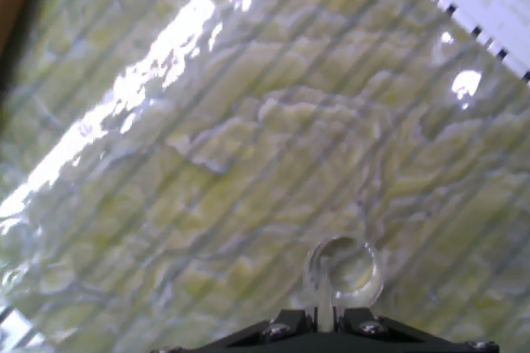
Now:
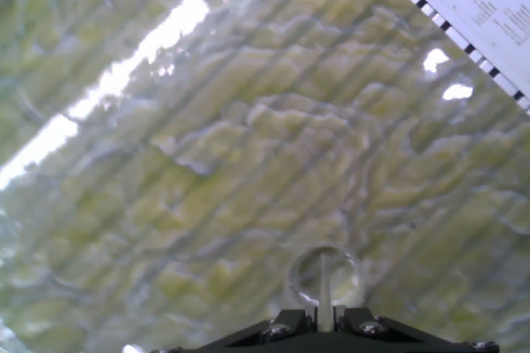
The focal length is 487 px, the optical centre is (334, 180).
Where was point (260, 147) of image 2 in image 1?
[272, 142]
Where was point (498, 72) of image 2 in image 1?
[506, 53]
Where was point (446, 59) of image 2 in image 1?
[453, 42]
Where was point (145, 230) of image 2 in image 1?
[165, 229]
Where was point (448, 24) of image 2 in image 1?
[453, 7]
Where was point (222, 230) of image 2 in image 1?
[239, 226]
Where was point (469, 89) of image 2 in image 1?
[479, 72]
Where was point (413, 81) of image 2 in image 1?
[421, 67]
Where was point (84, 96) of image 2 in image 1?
[99, 100]
